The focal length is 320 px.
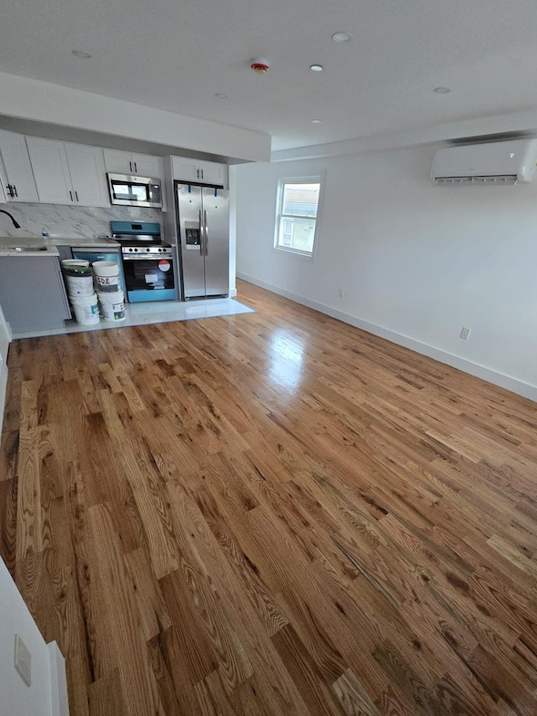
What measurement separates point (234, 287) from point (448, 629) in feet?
17.5

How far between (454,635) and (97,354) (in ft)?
11.7

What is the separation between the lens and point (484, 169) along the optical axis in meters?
3.10

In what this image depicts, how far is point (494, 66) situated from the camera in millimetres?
2089

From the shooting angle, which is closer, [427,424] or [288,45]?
[288,45]

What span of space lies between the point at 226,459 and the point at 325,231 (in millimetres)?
4305

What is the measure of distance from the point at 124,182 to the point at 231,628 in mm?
5147

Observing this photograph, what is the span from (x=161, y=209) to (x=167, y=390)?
3.50 m

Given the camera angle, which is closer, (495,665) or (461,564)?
(495,665)

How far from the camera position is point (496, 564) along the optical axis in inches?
61.5

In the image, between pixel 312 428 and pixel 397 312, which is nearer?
pixel 312 428

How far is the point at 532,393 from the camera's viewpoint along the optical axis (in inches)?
126

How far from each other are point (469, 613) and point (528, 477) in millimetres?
1274

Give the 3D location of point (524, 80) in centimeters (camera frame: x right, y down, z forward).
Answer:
(178, -191, 226)

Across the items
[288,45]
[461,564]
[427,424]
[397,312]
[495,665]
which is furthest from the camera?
[397,312]

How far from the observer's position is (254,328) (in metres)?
4.48

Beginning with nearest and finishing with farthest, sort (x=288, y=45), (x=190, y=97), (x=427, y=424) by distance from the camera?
(x=288, y=45) → (x=427, y=424) → (x=190, y=97)

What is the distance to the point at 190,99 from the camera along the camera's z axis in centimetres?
324

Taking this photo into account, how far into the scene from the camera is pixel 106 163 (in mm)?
4386

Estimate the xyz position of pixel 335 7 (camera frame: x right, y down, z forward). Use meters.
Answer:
(0.33, -1.74, 1.65)

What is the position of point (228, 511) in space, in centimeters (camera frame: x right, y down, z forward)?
(-22, 85, 173)

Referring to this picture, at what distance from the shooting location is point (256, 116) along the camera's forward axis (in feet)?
11.8

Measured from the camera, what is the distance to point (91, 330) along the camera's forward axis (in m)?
4.01
